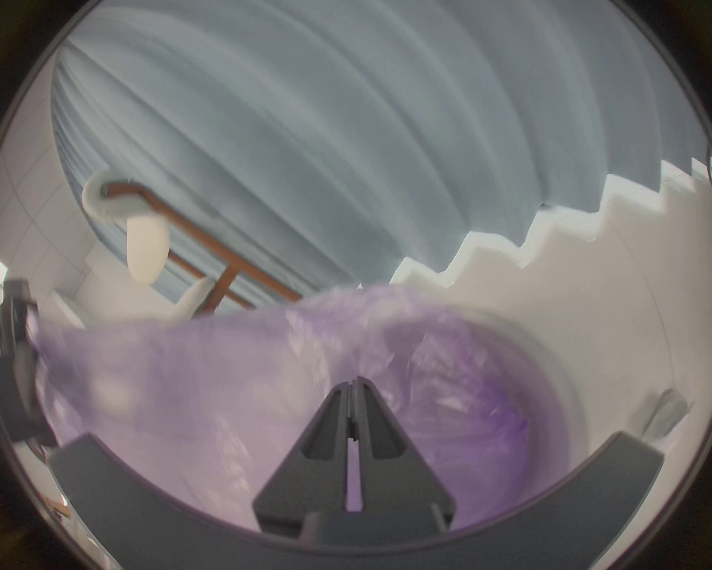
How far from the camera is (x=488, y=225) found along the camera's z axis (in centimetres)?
35.6

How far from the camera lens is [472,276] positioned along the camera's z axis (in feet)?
1.274

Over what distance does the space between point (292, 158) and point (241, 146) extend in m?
0.115

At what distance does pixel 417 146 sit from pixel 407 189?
9.2 cm

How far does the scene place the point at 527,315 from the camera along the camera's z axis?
26.1cm

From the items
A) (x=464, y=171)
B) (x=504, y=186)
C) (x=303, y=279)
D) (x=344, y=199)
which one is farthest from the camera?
(x=303, y=279)

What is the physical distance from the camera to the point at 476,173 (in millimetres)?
267

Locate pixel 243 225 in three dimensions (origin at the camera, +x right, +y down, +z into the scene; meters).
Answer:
(-0.314, -0.174, 0.478)

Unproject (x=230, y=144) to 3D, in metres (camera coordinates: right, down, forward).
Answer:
(-0.263, -0.301, 0.300)

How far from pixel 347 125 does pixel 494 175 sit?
0.248 m

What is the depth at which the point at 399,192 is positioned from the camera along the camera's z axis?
1.045 feet

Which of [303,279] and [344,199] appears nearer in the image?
[344,199]

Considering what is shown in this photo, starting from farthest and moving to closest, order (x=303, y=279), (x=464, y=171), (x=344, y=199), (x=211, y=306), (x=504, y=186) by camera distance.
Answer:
1. (x=303, y=279)
2. (x=344, y=199)
3. (x=211, y=306)
4. (x=464, y=171)
5. (x=504, y=186)

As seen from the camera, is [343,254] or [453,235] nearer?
[453,235]

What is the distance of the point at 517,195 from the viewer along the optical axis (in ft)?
0.800

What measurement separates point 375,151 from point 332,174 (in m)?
0.151

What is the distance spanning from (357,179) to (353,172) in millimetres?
19

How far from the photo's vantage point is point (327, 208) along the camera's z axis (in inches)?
16.80

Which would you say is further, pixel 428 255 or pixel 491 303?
pixel 428 255

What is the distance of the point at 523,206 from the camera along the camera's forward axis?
0.841 feet

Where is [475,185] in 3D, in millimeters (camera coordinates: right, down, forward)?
(227, -189, 294)

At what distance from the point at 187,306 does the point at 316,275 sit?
0.374 meters

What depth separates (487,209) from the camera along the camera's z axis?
1.047 feet
